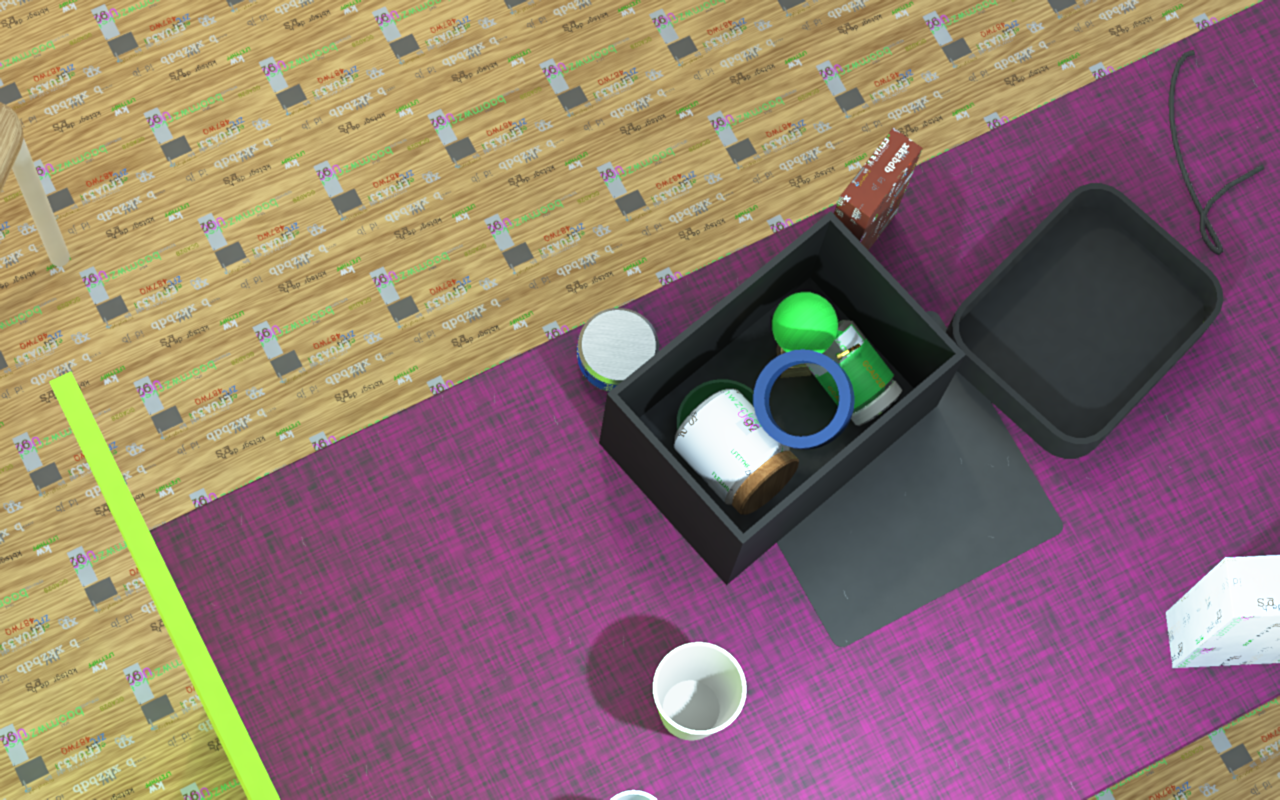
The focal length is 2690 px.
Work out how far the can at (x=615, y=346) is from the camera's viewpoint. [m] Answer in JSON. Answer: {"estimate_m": 2.80}
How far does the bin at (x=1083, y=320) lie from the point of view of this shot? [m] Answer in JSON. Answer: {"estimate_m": 2.87}
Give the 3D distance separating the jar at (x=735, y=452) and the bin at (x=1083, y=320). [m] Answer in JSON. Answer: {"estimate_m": 0.45}
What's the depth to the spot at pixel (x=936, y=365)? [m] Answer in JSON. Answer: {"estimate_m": 2.74}
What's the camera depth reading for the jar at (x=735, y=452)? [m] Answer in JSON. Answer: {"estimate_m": 2.68}
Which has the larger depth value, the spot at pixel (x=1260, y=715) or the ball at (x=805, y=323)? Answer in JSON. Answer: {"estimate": "spot at pixel (x=1260, y=715)"}
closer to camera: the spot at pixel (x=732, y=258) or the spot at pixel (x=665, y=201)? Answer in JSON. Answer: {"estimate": "spot at pixel (x=732, y=258)"}
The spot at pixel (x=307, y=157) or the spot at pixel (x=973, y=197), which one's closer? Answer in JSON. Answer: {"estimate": "spot at pixel (x=973, y=197)"}
